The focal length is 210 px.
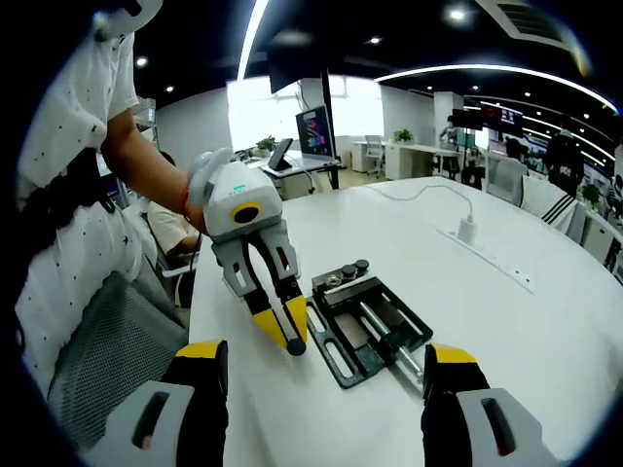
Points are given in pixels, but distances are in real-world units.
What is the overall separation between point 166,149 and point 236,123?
1.56 meters

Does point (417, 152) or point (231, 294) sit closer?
point (231, 294)

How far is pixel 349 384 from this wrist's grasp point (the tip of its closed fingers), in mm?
106

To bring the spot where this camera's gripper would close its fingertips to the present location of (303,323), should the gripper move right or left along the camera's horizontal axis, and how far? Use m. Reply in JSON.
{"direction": "left", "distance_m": 0.021}

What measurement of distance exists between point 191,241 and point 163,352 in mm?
732

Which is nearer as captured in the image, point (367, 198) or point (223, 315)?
point (223, 315)

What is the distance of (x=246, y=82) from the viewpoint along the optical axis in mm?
3004

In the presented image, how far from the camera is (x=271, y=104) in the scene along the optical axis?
343.5 centimetres

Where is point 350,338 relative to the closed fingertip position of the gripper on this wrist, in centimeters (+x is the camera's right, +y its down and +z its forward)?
(3.1, 4.3, 9.2)

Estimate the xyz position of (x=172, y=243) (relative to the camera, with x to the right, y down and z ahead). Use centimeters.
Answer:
(-65.8, -1.3, 75.2)

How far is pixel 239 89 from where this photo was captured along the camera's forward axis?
9.984 feet

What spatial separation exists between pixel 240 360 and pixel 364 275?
7.90 inches

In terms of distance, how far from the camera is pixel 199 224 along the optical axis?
225 millimetres

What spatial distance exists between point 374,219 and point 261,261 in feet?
1.03

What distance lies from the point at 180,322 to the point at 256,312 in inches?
10.94

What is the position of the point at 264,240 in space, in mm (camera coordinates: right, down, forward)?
(-58, -6, 211)

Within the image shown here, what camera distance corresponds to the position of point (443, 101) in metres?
3.53

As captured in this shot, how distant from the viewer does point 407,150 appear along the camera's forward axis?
3.15 m

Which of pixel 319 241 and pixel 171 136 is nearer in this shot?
pixel 319 241

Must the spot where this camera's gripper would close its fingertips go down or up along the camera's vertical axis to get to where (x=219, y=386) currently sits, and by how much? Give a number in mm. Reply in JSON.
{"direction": "down", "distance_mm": 23}

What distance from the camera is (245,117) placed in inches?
133.24

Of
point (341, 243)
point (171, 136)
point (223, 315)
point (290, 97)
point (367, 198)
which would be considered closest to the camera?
point (223, 315)

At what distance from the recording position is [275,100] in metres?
3.43

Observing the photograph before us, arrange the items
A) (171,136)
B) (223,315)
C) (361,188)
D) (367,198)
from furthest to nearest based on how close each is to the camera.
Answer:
(171,136) > (361,188) > (367,198) > (223,315)

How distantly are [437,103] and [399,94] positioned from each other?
3.391ft

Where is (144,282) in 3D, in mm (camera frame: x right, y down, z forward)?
(-285, 58, 241)

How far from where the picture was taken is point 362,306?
24.3 cm
